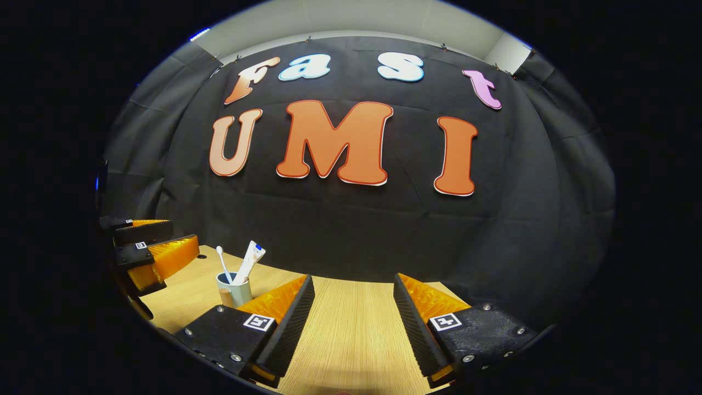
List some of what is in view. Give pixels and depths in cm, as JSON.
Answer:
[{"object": "cup", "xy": [236, 291], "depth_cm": 25.9}]

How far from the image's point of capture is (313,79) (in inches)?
18.13

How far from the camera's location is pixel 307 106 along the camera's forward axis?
471 millimetres

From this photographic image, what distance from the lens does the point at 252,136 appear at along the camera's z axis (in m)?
0.502

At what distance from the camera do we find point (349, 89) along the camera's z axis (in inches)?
18.27

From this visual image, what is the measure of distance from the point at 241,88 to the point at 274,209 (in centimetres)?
61.3

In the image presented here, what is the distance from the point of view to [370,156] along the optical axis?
49.5cm

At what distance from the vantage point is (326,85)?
0.463 meters

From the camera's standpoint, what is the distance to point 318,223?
0.534 meters

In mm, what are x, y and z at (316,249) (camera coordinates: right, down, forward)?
(-118, 179, 553)

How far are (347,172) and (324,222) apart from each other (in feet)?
0.605

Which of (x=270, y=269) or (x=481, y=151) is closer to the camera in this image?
(x=481, y=151)

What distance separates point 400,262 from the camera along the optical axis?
0.546m

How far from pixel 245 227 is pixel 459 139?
2.694 feet

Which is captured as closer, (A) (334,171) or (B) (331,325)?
(B) (331,325)

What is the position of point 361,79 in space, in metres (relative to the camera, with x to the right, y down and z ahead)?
(0.032, -0.471, 0.458)

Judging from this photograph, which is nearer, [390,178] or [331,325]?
[331,325]

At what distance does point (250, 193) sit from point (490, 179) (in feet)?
2.744
